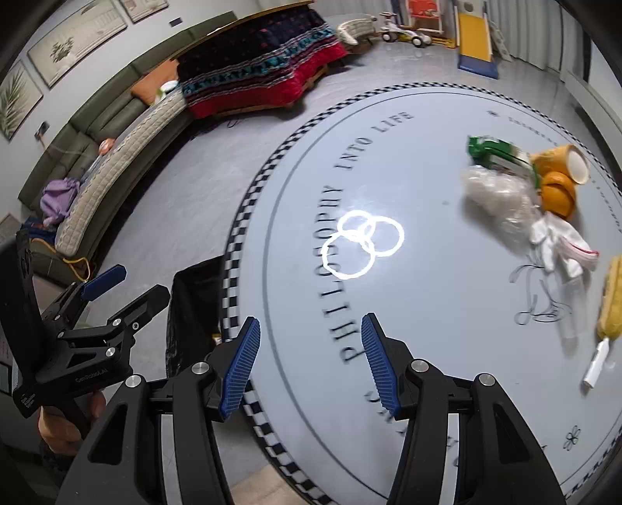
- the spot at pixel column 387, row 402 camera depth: 2.8 in.
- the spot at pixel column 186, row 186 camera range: 46.7 in.
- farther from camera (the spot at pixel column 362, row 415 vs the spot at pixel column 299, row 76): The spot at pixel column 299, row 76.
